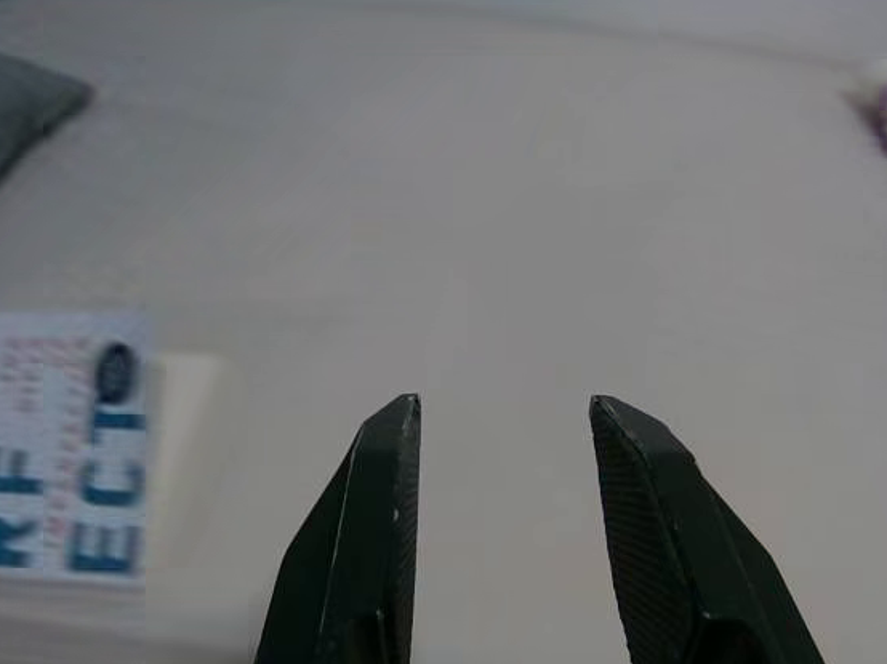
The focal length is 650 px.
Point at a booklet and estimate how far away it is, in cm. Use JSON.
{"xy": [36, 440], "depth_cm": 36.0}
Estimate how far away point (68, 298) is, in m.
0.505
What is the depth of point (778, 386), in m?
0.462
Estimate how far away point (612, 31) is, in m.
0.860
